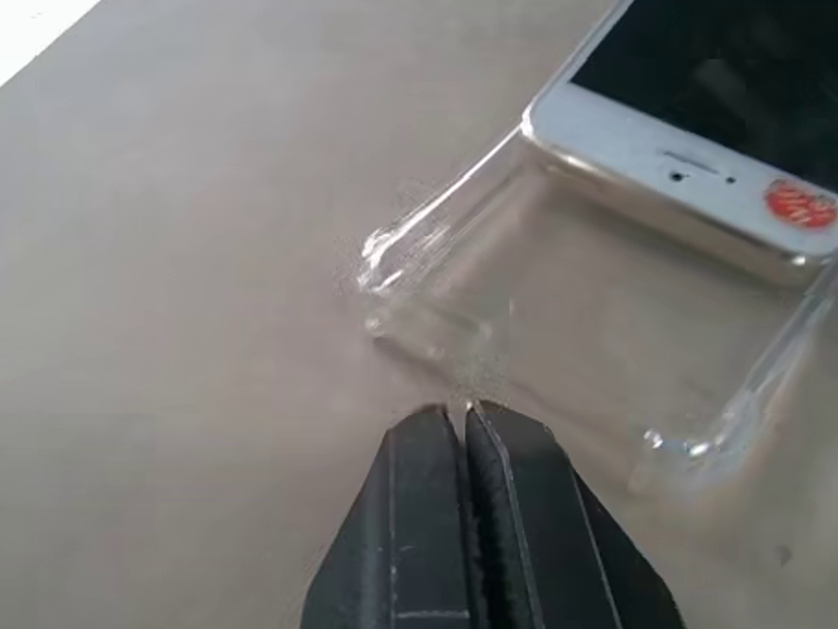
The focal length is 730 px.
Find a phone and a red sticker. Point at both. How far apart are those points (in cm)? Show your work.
Phone: at (730, 107), depth ≈ 12.0 cm
Red sticker: at (807, 209), depth ≈ 10.9 cm
Offset in the image plane ≈ 2.1 cm
Depth offset = 12.0 − 10.9 = 1.1 cm
Straight-line distance = √(offset in the image plane² + depth offset²) = √(2.1² + 1.1²) = 2.4 cm
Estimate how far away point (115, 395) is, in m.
0.117
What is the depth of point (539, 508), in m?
0.079
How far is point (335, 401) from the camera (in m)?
0.116
